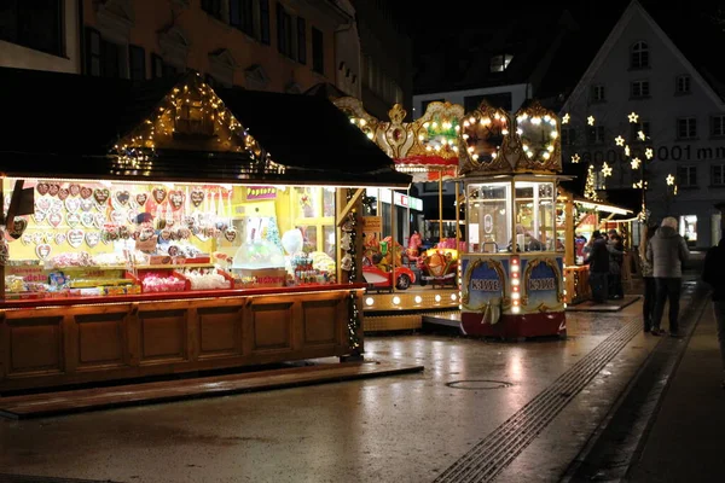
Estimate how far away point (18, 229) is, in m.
11.461
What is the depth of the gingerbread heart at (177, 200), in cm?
1371.1
